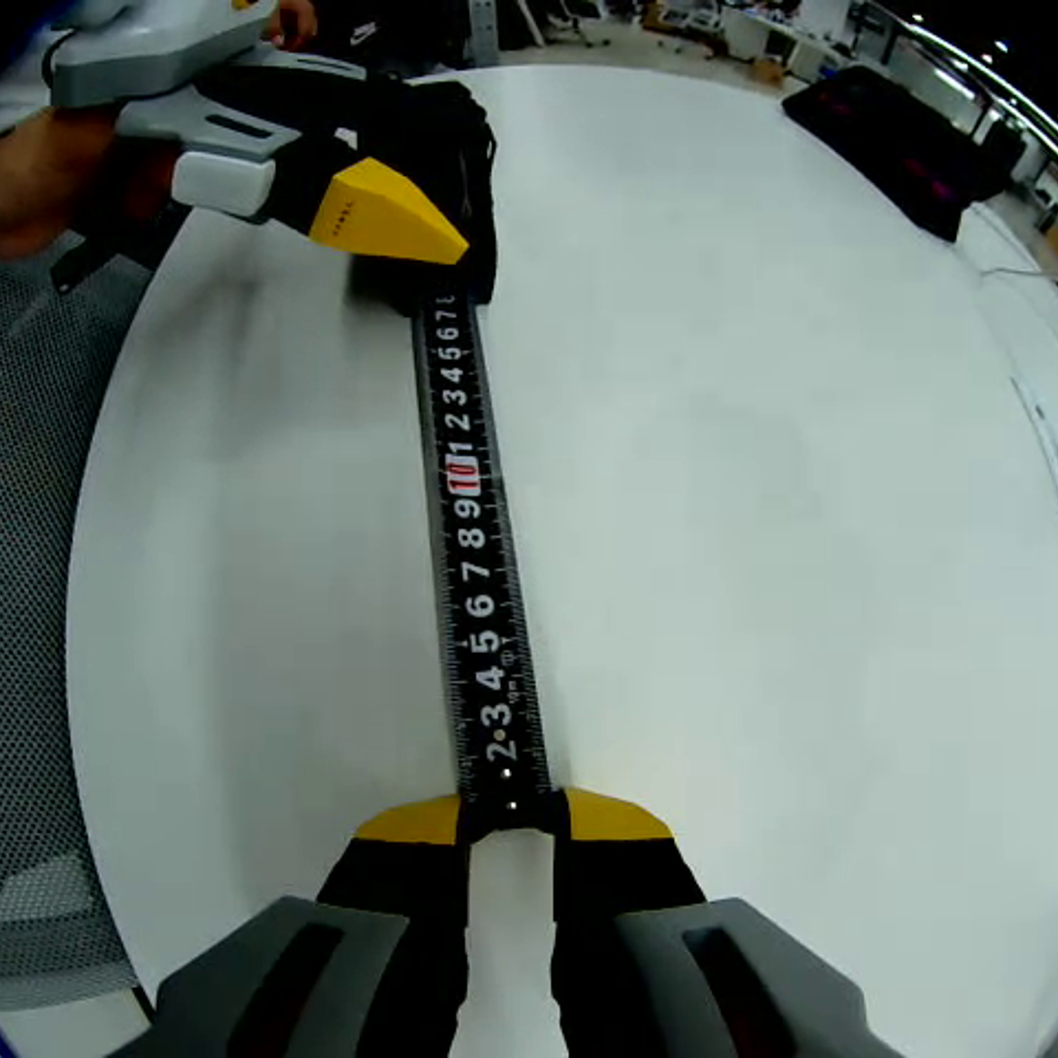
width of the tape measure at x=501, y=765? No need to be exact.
21 mm
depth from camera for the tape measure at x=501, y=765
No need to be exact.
109 mm
